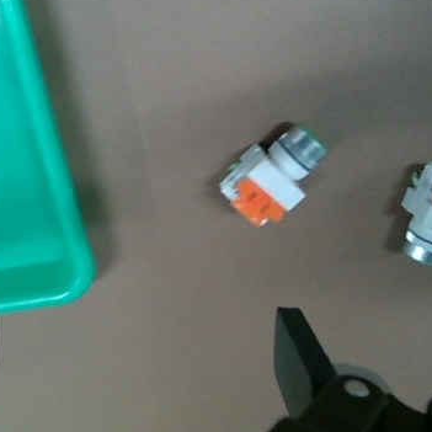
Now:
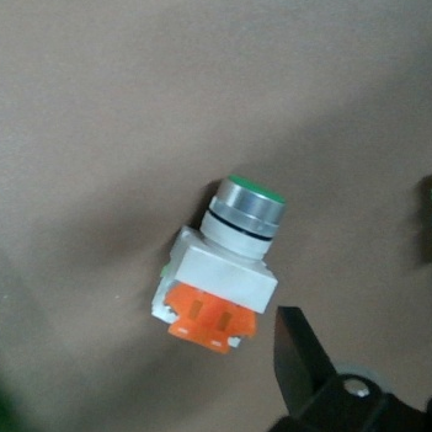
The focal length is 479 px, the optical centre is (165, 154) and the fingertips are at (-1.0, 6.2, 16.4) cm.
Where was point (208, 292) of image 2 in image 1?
[262, 189]
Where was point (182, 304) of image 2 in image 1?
[245, 191]
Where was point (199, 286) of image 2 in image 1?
[259, 184]
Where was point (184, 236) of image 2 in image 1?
[256, 151]
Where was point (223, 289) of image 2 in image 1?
[271, 191]
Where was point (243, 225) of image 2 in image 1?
[298, 157]
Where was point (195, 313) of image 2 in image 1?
[250, 198]
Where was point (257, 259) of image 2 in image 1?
[297, 179]
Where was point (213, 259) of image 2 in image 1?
[273, 171]
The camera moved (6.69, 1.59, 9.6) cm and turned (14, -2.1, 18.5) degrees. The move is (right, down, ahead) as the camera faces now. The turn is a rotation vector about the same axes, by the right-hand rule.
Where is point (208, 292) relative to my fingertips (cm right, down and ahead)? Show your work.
Match in image 1: (262, 189)
Lens distortion: small
Corrected for the turn = (262, 189) rotated by (-14, 2.1, -18.5) degrees = (310, 272)
Disparity in x = 310 - 208 = 102 px
Pixels from centre = 310 - 165 = 145 px
Depth = (focal length * move right - pixels from centre * move ahead) / disparity = (479 * 6.69 - 145 * 9.6) / 102 = (3204.51 - 1392) / 102 = 1812.51 / 102 = 17.8 cm
Right of the camera = (x - centre x) * depth / focal length = (208 - 165) * 17.8 / 479 = 1.6 cm
Down from the camera = (y - centre y) * depth / focal length = (292 - 154) * 17.8 / 479 = 5.1 cm
Offset = (right, down, depth) - fingertips = (1.6, 5.1, 17.8) - (-1.0, 6.2, 16.4) = (2.6, -1.1, 1.4) cm
Between the fingers? maybe
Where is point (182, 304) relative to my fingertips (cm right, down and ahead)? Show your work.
Match in image 1: (245, 191)
Lens distortion: small
Corrected for the turn = (245, 191) rotated by (-14, 2.1, -18.5) degrees = (294, 280)
Disparity in x = 294 - 182 = 112 px
Pixels from centre = 294 - 165 = 129 px
Depth = (focal length * move right - pixels from centre * move ahead) / disparity = (479 * 6.69 - 129 * 9.6) / 112 = (3204.51 - 1238.4) / 112 = 1966.11 / 112 = 17.6 cm
Right of the camera = (x - centre x) * depth / focal length = (182 - 165) * 17.6 / 479 = 0.6 cm
Down from the camera = (y - centre y) * depth / focal length = (304 - 154) * 17.6 / 479 = 5.5 cm
Offset = (right, down, depth) - fingertips = (0.6, 5.5, 17.6) - (-1.0, 6.2, 16.4) = (1.6, -0.7, 1.2) cm
Between the fingers? maybe
